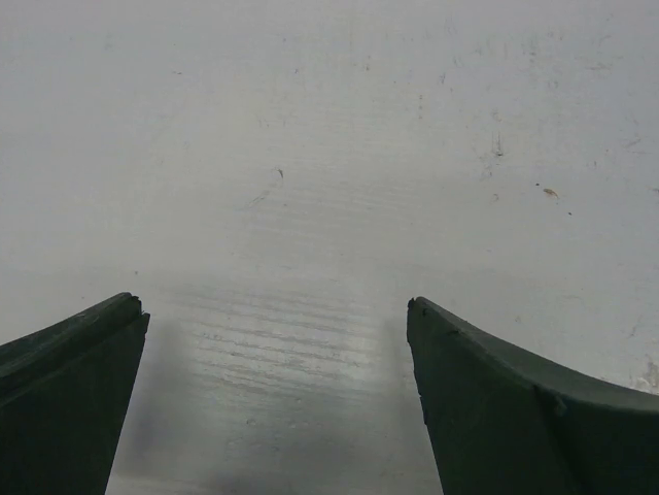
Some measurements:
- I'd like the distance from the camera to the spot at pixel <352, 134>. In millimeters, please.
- 205 millimeters
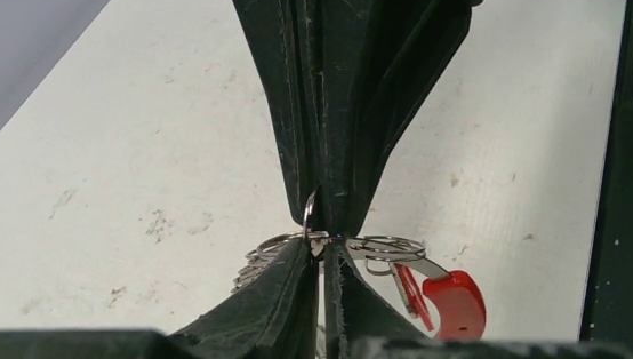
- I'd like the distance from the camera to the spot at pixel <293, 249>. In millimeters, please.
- 128 millimeters
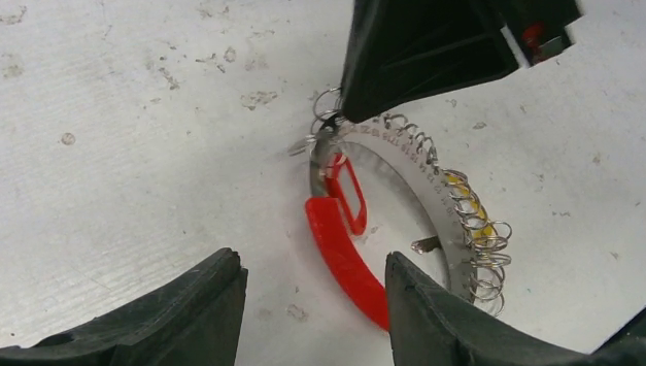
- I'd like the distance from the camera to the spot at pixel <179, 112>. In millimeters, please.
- 246 millimeters
